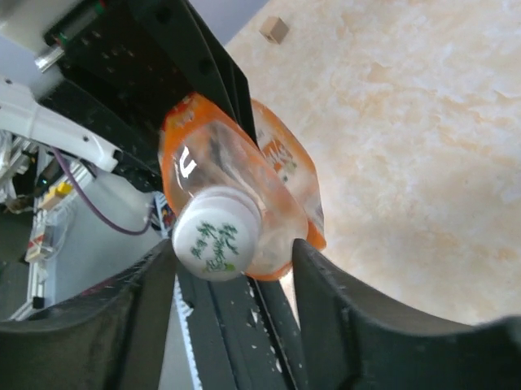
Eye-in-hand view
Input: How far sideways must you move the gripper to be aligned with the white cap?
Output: left: 0.5 cm
